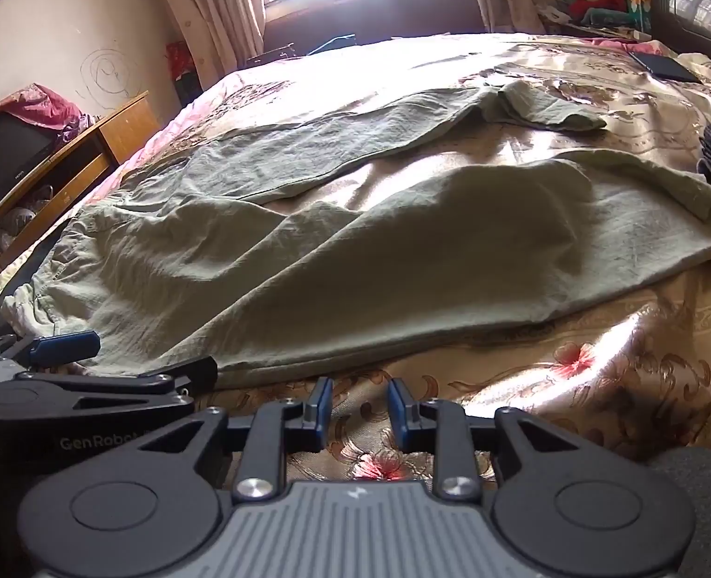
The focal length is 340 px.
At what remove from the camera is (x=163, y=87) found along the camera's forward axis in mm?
1909

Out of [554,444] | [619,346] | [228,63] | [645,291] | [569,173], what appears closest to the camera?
[554,444]

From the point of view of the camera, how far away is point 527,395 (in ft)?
0.495

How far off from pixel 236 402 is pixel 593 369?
20.4 centimetres

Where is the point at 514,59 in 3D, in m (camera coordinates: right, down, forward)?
(0.370, -0.541, 0.617)

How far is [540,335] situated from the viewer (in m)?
0.176

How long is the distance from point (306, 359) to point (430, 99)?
1.299ft

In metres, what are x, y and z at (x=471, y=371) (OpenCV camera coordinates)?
(0.063, 0.044, 0.176)

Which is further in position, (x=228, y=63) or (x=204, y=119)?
(x=228, y=63)

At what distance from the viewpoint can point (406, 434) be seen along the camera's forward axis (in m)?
0.088

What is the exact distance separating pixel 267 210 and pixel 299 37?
7.153ft

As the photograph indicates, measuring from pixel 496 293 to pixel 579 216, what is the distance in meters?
0.104

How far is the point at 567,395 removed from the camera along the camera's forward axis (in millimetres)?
141

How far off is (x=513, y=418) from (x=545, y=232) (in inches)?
6.92

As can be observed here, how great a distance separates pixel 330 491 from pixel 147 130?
5.713ft

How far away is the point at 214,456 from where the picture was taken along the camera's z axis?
0.071 meters

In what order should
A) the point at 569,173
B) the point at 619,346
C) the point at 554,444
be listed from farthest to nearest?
the point at 569,173
the point at 619,346
the point at 554,444

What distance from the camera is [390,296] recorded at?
213 mm

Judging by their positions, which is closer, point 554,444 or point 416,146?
point 554,444

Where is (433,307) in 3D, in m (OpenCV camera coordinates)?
(0.047, 0.011, 0.205)

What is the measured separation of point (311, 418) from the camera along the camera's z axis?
9.2 cm

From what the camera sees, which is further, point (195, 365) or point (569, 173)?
point (569, 173)

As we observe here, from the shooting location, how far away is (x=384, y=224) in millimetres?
213
